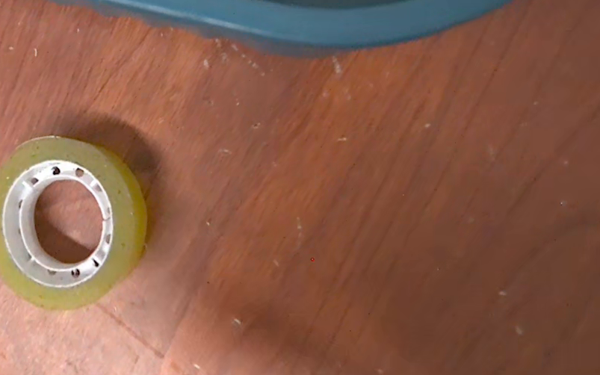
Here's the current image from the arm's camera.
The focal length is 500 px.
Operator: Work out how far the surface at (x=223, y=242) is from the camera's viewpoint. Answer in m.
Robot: around 0.154 meters
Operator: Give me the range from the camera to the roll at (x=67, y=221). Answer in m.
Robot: around 0.150 meters
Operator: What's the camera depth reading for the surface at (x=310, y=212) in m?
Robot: around 0.156 meters
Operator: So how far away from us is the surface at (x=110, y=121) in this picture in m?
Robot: around 0.151 meters
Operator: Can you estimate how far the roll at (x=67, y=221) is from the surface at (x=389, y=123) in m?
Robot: around 0.101 meters
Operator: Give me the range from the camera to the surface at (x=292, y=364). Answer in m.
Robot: around 0.156 meters
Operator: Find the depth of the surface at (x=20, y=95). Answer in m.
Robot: around 0.148 meters
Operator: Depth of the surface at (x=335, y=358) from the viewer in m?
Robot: around 0.157 meters
